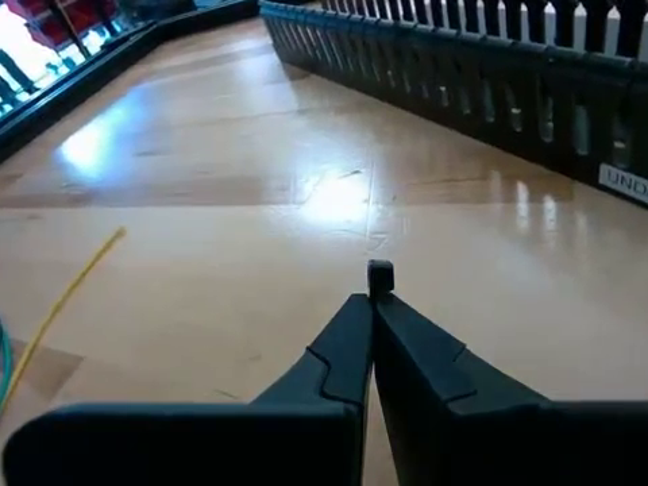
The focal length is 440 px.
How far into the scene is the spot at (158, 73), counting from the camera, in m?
0.461m
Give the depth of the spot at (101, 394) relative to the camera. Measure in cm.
16.2cm
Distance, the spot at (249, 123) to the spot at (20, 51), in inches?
138.7in
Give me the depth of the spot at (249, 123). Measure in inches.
11.4in
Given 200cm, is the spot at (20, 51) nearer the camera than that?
No
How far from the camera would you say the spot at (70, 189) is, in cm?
31.3cm
